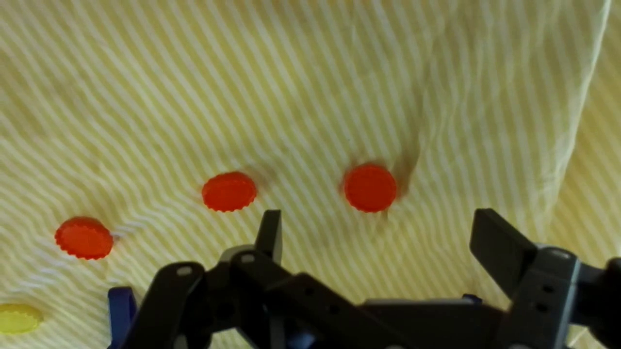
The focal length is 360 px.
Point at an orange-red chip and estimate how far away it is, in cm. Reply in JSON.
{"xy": [369, 181], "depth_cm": 20.8}
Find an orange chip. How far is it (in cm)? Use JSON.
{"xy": [83, 236], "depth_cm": 21.8}
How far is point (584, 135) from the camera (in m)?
0.19
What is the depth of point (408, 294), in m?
0.26
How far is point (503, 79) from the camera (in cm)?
17.0
